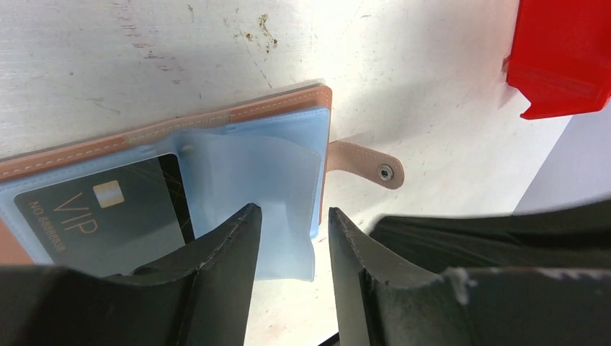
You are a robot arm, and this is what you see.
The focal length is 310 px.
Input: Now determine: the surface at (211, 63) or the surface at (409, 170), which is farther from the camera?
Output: The surface at (409, 170) is the farther one.
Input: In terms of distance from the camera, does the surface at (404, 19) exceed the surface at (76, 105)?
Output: yes
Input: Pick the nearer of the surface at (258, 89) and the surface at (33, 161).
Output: The surface at (33, 161) is closer.
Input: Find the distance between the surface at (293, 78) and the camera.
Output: Its depth is about 0.156 m.
